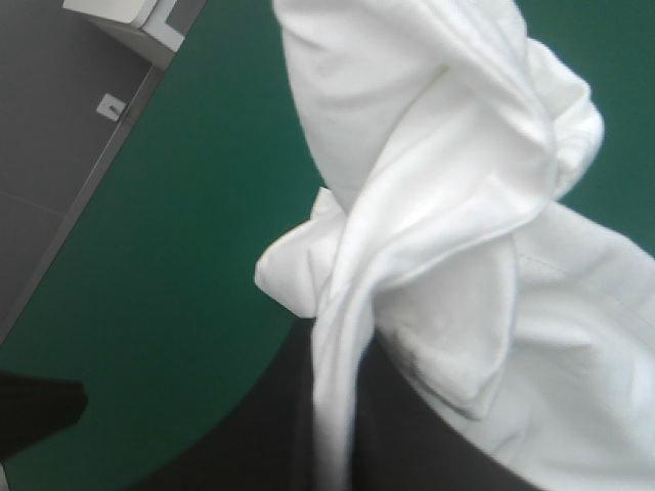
Question: What's the camera-distance offset of the spot at pixel (262, 203) beyond the spot at pixel (188, 451) (m)?
Answer: The spot at pixel (262, 203) sits 0.373 meters further back.

Question: What distance is the spot at pixel (263, 39) from the camera at (m)?
Answer: About 0.524 meters from the camera.

Question: Is the spot at pixel (251, 318) nearer than 0.2 meters to the camera or not?
Answer: No.

Question: the depth at the spot at pixel (256, 303) (m)?
Answer: I'd estimate 0.405 meters.

